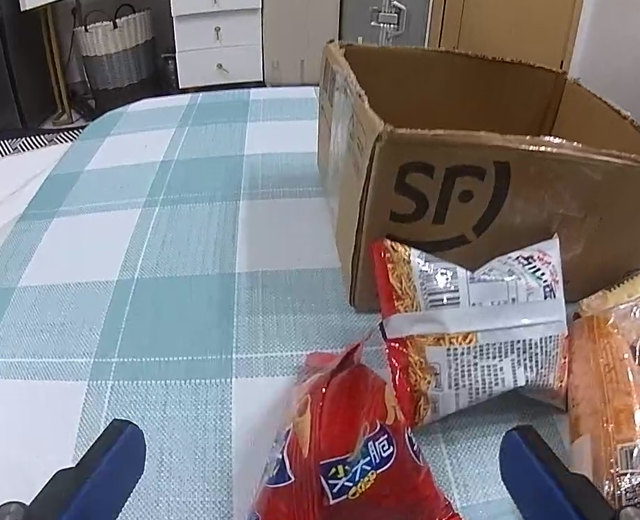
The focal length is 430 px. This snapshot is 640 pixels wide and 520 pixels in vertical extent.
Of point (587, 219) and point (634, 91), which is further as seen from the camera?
point (634, 91)

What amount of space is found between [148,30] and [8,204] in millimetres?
1761

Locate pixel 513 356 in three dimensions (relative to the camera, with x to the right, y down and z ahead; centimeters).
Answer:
(9.2, 4.4, 18.4)

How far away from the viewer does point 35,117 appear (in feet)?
6.185

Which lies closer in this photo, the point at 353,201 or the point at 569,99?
the point at 353,201

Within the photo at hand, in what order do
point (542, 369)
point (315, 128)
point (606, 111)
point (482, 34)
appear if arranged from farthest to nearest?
point (482, 34) → point (315, 128) → point (606, 111) → point (542, 369)

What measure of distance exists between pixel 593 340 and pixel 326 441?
6.22 inches

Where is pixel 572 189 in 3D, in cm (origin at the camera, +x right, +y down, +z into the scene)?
(13.4, -4.1, 19.7)

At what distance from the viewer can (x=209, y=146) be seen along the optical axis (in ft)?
1.521

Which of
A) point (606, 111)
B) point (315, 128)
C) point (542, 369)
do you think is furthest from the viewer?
point (315, 128)

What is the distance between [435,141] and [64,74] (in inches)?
97.49

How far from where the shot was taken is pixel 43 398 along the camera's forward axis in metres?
0.211

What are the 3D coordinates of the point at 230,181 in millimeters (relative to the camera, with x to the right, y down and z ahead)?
(-85, -77, 400)

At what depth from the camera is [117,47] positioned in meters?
1.744

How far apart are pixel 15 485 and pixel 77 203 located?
0.941 feet

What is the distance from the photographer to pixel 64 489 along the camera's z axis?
6.7 cm

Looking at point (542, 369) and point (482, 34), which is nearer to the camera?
point (542, 369)

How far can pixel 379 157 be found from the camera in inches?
7.38

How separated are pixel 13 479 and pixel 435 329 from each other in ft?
0.805

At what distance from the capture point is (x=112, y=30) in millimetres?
1681

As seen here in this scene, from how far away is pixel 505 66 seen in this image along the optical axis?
0.316m

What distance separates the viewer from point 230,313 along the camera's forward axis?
273mm

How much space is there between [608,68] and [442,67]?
306.0cm
